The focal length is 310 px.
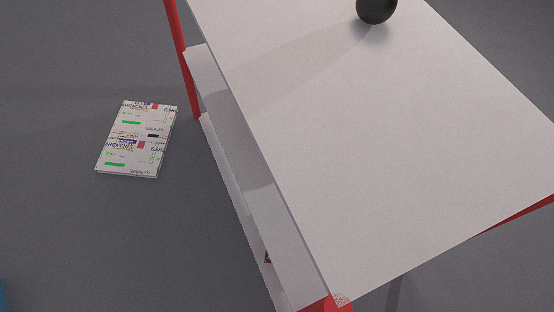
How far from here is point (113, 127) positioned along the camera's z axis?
0.727 meters

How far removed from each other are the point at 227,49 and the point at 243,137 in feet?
0.682

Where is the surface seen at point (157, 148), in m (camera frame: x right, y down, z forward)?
(-0.272, -0.016, 0.707)

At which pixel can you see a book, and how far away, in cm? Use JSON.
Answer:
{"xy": [138, 140], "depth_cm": 71.5}

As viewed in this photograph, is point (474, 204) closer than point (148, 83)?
Yes

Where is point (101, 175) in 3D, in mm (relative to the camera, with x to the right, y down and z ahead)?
(-386, 43, 678)

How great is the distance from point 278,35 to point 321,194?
18.0 cm

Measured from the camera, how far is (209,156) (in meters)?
0.721

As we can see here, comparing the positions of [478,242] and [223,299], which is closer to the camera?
[223,299]

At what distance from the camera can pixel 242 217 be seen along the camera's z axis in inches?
25.41

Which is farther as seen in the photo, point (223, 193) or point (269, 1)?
point (223, 193)

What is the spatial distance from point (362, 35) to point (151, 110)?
0.585 metres

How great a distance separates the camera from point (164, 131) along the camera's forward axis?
0.731 meters

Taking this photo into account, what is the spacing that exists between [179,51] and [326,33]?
355mm

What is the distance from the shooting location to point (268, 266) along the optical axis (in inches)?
23.63

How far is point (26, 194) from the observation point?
2.117 feet

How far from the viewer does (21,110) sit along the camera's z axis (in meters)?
0.747

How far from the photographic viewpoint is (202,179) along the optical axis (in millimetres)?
691
